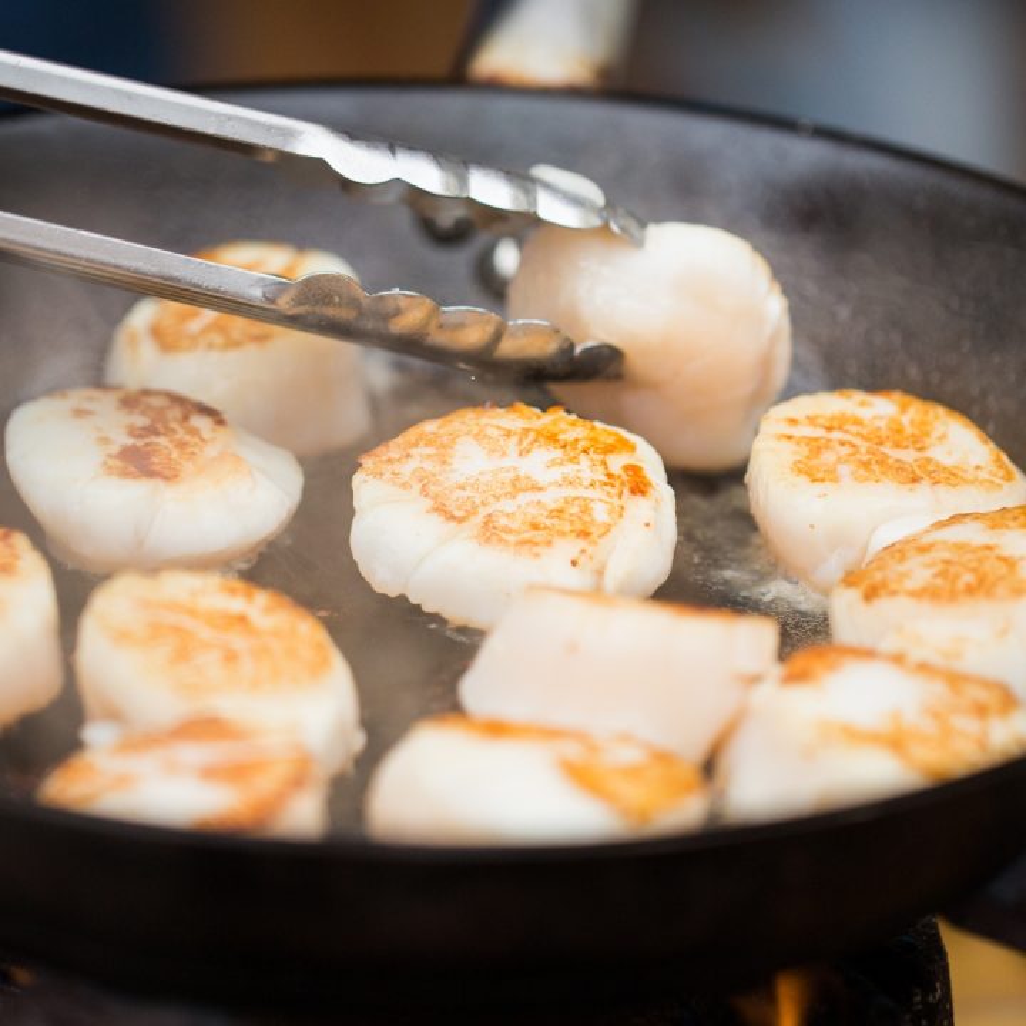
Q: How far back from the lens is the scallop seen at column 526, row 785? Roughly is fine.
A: About 0.27 meters
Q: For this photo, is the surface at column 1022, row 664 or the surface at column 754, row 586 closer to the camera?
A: The surface at column 1022, row 664
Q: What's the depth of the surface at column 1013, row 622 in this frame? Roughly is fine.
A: About 0.31 meters
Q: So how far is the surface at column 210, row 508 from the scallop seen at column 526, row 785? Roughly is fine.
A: About 0.09 meters
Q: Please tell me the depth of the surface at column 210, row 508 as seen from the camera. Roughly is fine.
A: About 0.34 meters
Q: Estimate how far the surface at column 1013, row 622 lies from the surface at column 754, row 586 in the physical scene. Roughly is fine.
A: About 0.06 meters
